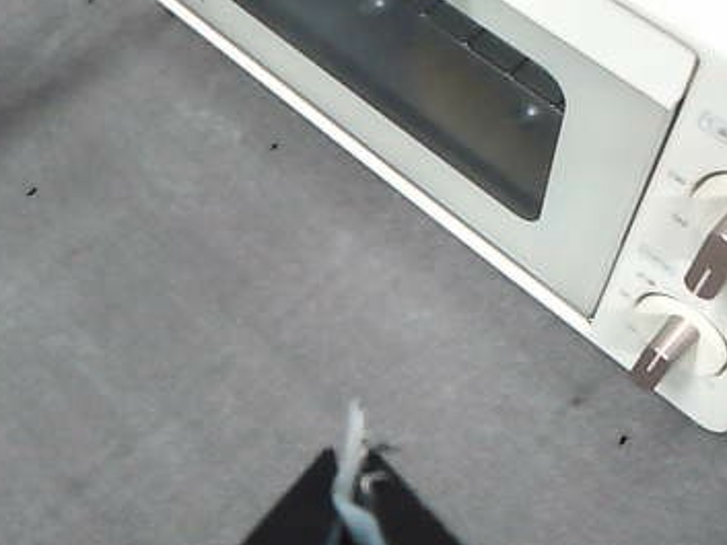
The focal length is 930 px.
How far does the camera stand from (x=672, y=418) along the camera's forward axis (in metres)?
0.392

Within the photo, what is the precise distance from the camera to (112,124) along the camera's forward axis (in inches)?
18.57

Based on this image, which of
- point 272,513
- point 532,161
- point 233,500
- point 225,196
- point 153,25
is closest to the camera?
point 272,513

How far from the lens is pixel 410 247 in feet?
1.423

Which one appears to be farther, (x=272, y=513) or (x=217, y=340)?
(x=217, y=340)

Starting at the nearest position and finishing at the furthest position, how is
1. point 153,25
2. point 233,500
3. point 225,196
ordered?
1. point 233,500
2. point 225,196
3. point 153,25

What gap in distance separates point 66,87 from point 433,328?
23.2 cm

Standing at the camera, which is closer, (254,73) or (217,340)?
(217,340)

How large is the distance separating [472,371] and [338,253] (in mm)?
84

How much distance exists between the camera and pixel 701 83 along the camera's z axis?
0.788ft

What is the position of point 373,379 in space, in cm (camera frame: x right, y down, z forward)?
(0.4, 4.7, 40.4)

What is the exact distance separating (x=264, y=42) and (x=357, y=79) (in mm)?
57

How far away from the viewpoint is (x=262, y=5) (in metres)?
0.438

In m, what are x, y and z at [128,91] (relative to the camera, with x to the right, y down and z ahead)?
(-0.121, -0.094, 0.481)

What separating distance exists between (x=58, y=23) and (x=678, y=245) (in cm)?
36.0

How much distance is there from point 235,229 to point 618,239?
0.631ft

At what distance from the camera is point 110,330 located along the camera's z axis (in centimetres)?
41.8

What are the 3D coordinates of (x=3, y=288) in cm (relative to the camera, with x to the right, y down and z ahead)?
(-16.7, 0.8, 42.8)

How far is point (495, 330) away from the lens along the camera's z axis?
1.356 ft

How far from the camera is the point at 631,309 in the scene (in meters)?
0.334

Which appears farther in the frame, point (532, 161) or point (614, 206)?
point (532, 161)

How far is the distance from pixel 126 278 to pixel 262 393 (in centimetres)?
8.8

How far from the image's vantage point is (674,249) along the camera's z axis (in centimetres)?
29.4
